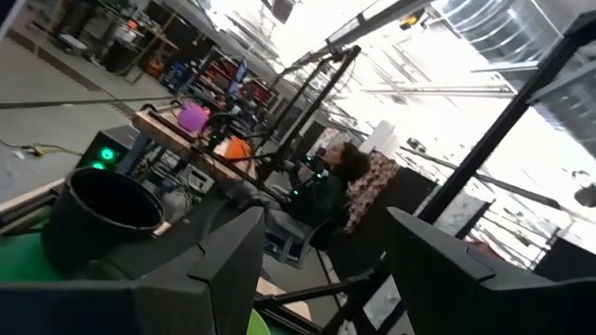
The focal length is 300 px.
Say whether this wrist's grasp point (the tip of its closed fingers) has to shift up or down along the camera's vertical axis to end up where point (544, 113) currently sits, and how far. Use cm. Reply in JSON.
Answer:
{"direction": "up", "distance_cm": 48.5}

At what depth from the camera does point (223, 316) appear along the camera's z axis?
6.4 centimetres

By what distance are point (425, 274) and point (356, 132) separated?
5.304 metres

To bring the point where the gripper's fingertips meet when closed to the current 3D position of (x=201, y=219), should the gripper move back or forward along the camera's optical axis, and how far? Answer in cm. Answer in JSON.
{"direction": "forward", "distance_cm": 22.9}

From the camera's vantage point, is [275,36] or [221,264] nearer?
[221,264]

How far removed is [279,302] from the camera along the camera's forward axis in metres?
0.756

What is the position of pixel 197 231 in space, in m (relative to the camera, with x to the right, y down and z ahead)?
(-0.110, 0.066, 0.324)

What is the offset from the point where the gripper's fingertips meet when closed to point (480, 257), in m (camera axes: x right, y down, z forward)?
(0.032, 0.001, -0.041)

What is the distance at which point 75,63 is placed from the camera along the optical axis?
13.855 feet

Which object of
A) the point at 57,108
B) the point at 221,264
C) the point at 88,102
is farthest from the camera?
the point at 88,102

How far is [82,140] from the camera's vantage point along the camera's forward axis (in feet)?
8.969

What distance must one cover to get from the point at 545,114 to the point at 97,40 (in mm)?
5864

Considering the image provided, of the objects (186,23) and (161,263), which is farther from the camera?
(186,23)

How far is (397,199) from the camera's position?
11.951 ft

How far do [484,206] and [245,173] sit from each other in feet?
6.490

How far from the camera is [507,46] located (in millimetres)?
2282

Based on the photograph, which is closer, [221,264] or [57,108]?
[221,264]

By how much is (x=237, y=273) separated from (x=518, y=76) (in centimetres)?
310.0

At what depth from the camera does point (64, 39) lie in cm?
434.9

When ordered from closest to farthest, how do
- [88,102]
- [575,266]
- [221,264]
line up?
[221,264] → [575,266] → [88,102]

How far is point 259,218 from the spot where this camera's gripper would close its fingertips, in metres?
0.028

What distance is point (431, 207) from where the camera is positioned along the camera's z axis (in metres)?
0.741

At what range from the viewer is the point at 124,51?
4800mm

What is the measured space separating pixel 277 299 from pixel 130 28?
5.409 meters

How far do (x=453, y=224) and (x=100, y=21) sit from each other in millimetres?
5595

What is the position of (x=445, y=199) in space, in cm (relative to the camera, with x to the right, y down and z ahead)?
(35.7, 7.3, 73.7)

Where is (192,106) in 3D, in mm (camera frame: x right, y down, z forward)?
(-711, -420, 1991)
